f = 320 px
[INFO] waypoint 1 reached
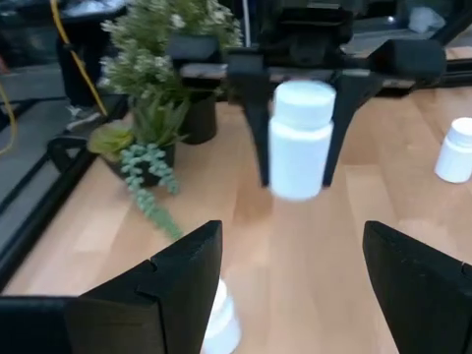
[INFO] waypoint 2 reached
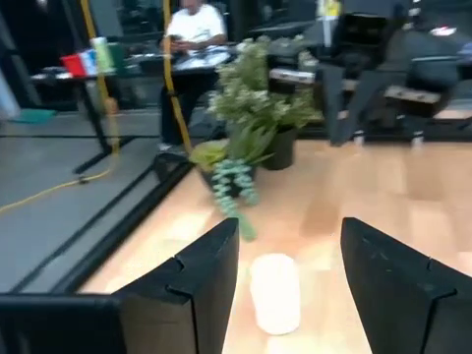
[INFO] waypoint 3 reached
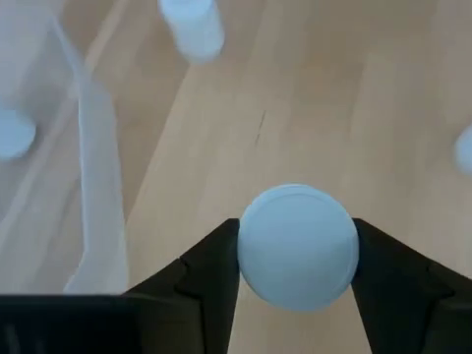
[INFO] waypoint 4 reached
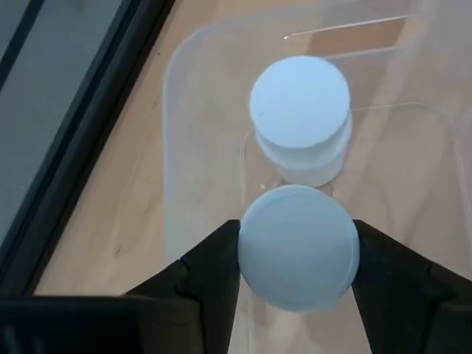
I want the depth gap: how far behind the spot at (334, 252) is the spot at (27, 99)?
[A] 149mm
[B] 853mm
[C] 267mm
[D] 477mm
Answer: [B]
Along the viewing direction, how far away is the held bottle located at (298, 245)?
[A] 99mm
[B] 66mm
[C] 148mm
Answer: [A]
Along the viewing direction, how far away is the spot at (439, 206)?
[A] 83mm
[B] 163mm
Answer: [B]
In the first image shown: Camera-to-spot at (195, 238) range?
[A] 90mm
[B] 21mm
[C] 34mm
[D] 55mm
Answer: [A]
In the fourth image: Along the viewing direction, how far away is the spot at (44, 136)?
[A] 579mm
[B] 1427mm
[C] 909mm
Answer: [C]
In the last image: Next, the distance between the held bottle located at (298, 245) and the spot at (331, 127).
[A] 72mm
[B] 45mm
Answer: [B]
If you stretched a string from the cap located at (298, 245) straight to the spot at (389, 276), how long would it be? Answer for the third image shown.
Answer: 31mm.
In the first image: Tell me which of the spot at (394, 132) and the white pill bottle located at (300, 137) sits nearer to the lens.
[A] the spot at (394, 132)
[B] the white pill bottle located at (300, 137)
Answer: [B]
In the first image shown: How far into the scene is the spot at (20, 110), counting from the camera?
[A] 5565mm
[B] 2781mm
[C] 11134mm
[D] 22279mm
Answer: [B]
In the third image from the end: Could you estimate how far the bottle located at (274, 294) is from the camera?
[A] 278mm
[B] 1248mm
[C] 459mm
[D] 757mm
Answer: [A]
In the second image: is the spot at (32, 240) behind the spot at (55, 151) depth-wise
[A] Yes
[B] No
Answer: [B]
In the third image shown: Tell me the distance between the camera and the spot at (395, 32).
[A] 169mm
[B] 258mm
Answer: [B]
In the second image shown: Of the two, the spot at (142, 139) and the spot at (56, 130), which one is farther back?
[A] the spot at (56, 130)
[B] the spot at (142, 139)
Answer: [A]
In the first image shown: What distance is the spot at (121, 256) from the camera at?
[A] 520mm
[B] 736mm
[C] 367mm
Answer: [C]
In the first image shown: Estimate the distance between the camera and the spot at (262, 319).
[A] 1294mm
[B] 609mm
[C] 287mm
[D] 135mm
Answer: [C]
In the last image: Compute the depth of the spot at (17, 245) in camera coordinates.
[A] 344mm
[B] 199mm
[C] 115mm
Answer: [B]
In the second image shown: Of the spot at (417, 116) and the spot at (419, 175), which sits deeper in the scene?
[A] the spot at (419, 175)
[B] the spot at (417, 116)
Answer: [A]
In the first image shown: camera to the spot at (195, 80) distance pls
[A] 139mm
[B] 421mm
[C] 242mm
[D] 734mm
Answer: [C]
